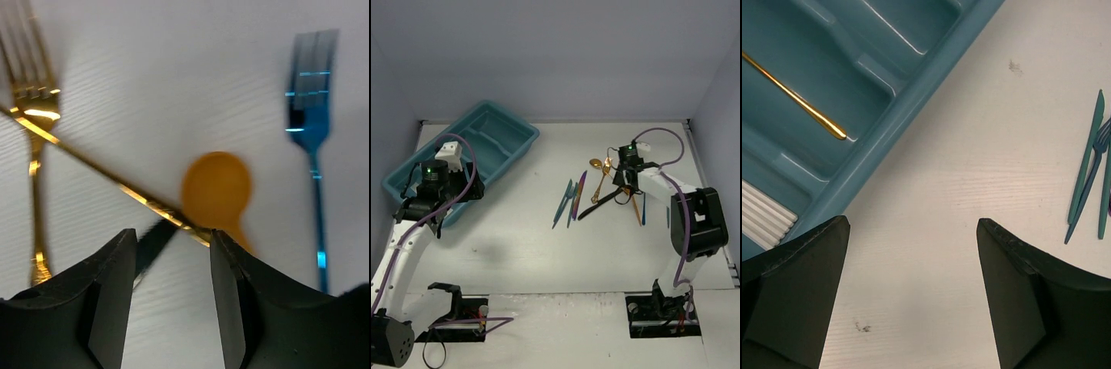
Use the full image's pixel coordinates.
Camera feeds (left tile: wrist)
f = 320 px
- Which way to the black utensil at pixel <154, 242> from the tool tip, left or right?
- Going by the photo, left.
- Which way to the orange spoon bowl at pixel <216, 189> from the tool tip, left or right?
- Going by the photo, right.
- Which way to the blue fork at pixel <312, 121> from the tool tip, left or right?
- Going by the photo, right.
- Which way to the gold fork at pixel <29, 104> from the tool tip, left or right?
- Going by the photo, left.
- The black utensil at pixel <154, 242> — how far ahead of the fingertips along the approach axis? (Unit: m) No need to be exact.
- It's 0.02 m.
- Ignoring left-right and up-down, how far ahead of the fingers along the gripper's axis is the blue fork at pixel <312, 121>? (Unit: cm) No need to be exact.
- Approximately 6 cm.
